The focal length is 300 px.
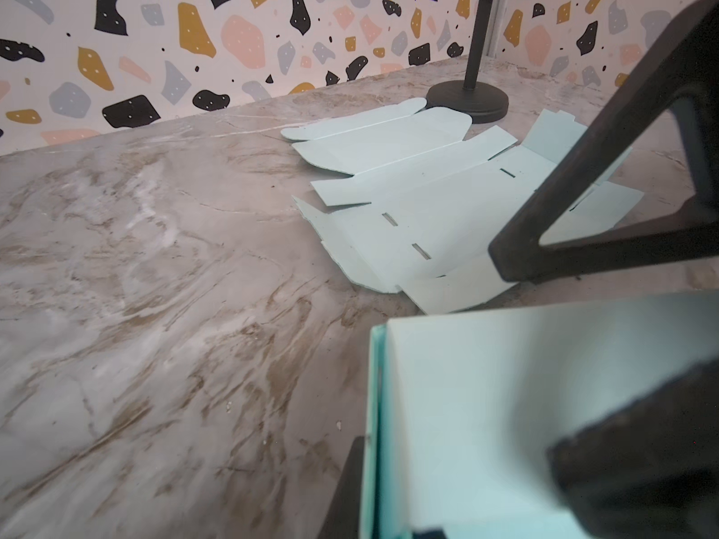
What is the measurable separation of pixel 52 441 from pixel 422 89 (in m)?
0.538

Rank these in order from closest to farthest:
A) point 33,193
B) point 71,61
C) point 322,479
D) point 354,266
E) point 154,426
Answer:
point 322,479 → point 154,426 → point 354,266 → point 33,193 → point 71,61

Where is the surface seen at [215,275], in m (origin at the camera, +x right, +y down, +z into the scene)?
(-0.103, 0.005, 0.226)

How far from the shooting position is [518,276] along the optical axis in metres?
0.102

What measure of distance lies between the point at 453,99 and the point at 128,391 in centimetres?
43.6

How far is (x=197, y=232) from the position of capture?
0.853 ft

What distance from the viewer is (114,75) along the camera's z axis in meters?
0.403

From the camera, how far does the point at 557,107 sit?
0.428 metres

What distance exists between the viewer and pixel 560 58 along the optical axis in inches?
22.22

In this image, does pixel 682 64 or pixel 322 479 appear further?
pixel 322 479

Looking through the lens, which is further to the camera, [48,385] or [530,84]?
[530,84]

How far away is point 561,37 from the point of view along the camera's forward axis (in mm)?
555

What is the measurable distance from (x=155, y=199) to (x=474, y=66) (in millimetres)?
399

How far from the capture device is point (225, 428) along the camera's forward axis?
15.5 centimetres

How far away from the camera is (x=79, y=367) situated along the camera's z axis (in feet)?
0.597

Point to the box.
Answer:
(468, 396)

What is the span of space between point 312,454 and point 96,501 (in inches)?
3.69

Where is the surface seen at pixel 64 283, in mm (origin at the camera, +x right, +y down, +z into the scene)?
(-206, 9, 227)
